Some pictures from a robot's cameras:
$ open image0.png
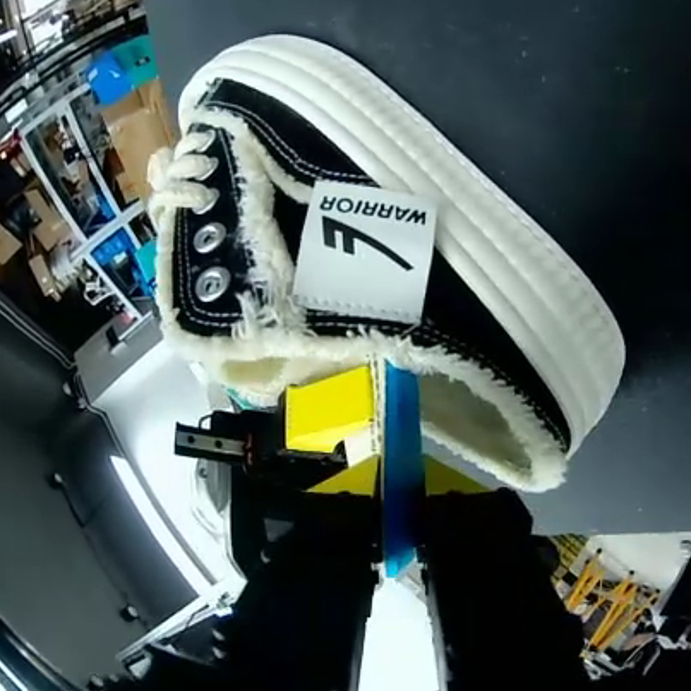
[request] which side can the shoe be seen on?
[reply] right
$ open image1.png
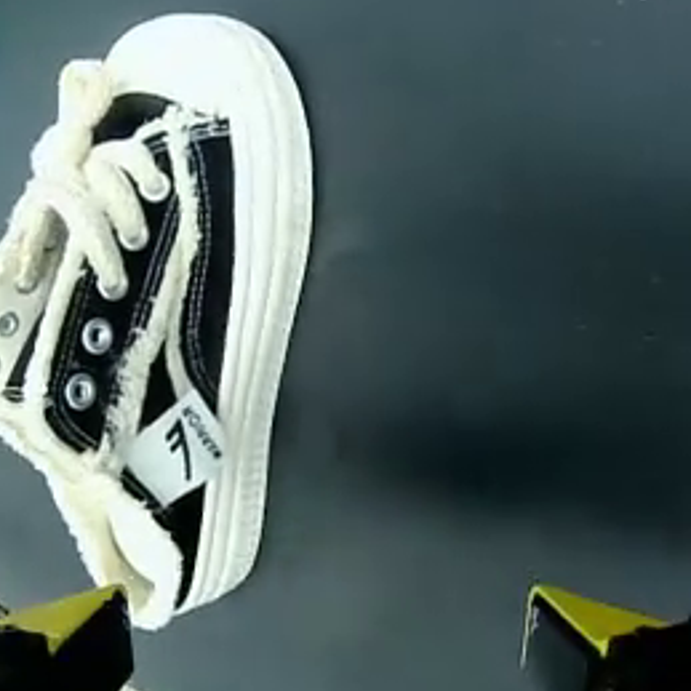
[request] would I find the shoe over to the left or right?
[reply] left
